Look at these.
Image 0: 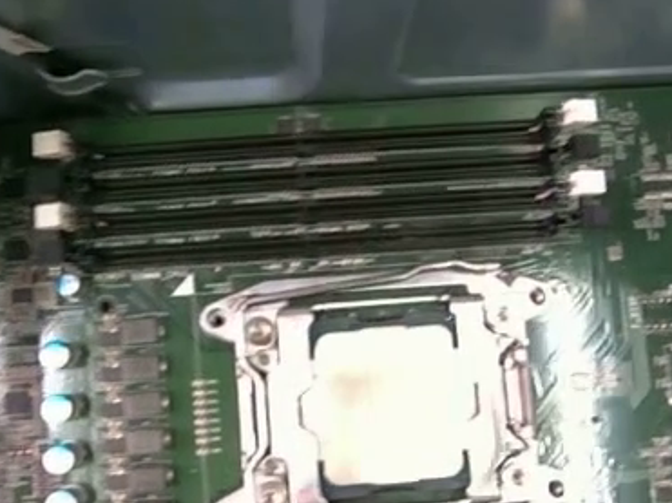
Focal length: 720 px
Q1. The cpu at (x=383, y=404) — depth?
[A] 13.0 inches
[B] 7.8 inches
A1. B

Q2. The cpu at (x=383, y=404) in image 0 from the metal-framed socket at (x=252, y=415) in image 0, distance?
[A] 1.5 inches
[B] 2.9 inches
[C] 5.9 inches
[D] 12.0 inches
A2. A

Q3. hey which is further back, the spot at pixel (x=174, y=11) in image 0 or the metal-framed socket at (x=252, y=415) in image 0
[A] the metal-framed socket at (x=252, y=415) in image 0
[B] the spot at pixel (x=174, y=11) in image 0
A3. A

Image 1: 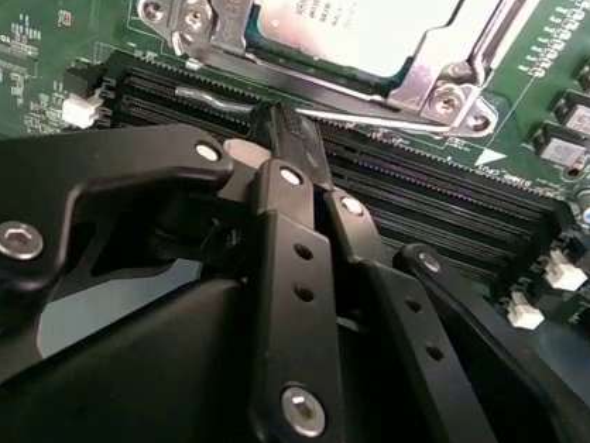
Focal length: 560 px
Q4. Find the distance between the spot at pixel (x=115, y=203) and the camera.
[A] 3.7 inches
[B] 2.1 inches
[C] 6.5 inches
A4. A

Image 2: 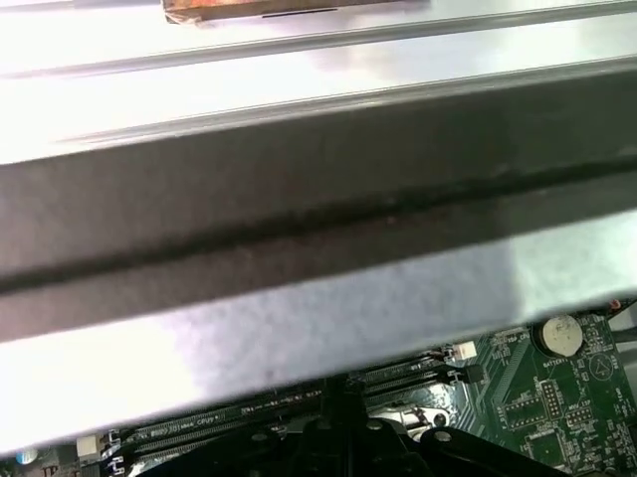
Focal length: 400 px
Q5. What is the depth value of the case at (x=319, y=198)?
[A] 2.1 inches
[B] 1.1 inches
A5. B

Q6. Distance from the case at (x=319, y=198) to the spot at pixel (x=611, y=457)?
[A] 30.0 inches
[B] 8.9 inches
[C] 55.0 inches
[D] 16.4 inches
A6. B

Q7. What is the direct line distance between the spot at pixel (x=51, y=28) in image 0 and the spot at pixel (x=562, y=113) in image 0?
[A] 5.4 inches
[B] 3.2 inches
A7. A

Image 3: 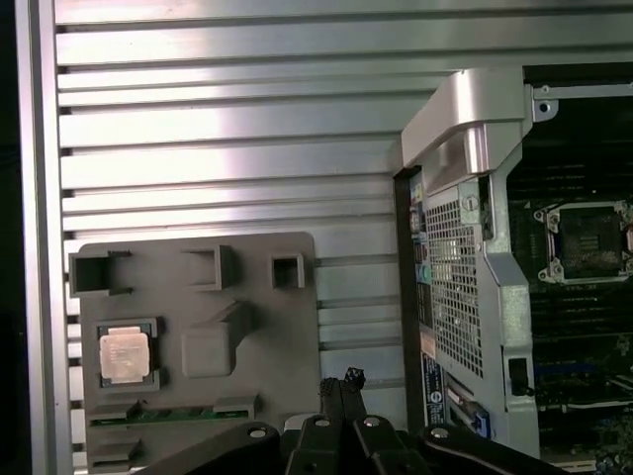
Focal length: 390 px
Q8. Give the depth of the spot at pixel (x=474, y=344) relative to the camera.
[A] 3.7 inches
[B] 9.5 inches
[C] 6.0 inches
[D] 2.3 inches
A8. B

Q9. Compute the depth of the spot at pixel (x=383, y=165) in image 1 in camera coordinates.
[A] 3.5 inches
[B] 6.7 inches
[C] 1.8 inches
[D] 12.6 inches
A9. B

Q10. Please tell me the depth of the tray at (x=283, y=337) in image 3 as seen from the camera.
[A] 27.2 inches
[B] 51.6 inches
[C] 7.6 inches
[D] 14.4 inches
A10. D

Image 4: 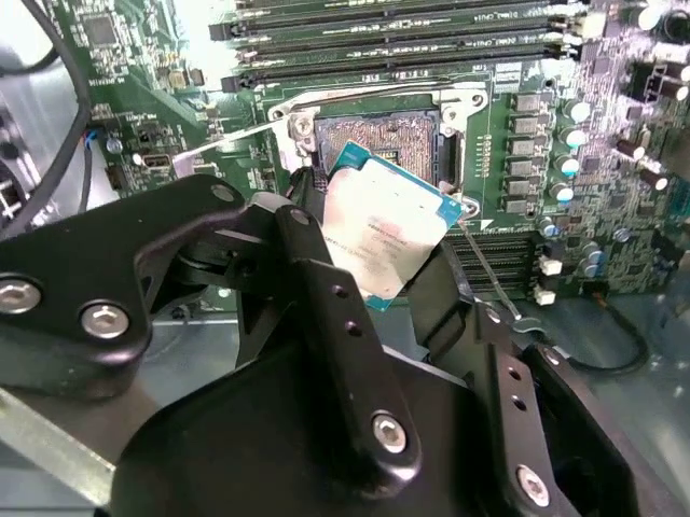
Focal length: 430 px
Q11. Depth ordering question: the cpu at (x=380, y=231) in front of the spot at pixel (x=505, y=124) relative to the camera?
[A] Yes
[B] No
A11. A

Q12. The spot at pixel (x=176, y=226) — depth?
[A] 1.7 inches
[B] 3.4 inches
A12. B

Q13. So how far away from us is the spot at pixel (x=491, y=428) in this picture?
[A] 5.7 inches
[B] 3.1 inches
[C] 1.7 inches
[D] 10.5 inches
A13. B

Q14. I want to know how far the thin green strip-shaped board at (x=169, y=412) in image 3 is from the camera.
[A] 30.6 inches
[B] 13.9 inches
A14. B

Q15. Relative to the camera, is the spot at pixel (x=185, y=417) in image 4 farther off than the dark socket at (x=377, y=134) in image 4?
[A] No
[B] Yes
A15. A

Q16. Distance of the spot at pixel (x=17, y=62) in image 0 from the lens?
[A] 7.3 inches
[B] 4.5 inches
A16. A

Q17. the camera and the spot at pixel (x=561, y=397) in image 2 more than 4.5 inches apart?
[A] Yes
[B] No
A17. A

